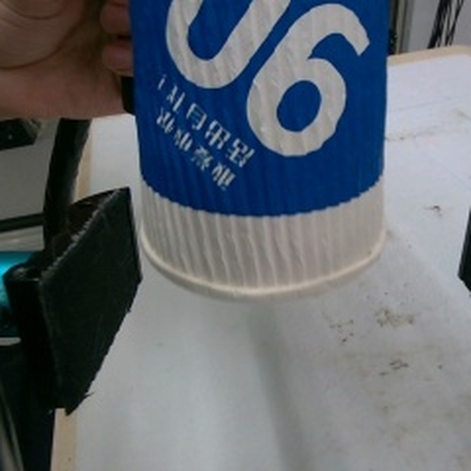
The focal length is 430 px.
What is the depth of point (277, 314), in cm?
25.2
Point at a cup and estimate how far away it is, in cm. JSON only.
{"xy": [260, 71], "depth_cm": 8.8}
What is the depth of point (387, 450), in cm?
18.7
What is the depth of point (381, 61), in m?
0.099
